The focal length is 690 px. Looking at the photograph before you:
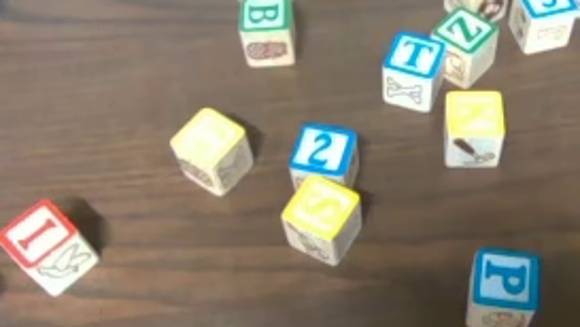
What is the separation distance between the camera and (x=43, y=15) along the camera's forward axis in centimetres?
48.8

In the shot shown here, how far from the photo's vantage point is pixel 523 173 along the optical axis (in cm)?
37.3

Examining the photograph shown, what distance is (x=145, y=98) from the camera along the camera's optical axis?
437mm

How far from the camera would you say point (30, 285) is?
1.224 feet

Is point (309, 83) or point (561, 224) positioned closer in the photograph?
point (561, 224)

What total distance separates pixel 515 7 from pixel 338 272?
20.0 centimetres

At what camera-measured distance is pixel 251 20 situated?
1.385ft

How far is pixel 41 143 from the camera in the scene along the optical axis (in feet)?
1.400

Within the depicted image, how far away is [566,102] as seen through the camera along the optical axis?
39.6 centimetres

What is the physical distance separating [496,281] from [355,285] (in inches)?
2.92

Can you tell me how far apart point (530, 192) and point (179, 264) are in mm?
192

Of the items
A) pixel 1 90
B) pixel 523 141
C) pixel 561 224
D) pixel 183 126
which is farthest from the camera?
pixel 1 90

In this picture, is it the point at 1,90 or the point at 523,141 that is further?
the point at 1,90

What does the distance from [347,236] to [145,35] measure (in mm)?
205

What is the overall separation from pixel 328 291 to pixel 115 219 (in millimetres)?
125

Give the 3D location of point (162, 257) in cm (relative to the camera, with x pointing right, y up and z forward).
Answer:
(-6.5, -5.1, 37.2)

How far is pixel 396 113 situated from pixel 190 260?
0.145 m

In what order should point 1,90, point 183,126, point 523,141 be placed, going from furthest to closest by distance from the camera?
1. point 1,90
2. point 183,126
3. point 523,141

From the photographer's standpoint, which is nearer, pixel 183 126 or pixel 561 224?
pixel 561 224

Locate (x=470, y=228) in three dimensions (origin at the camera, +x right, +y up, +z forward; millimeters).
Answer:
(97, -34, 357)

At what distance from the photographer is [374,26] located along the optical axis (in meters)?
0.449

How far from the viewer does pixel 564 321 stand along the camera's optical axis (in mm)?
321

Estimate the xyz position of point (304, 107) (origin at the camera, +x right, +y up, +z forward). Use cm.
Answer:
(1.1, 3.3, 41.9)
